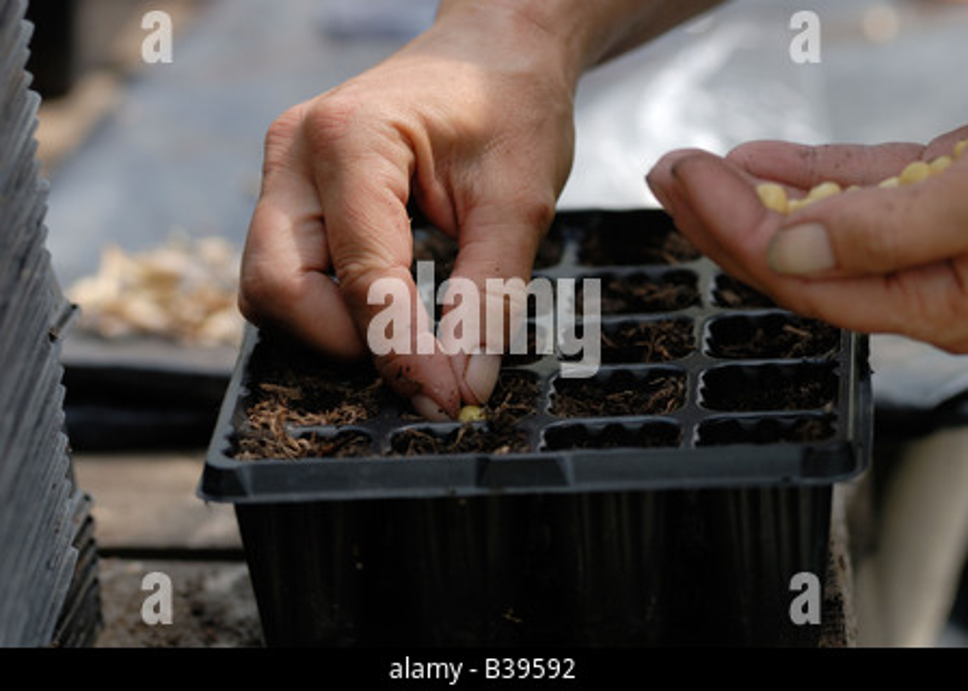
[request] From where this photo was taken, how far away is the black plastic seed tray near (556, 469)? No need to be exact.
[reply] Around 65 cm.
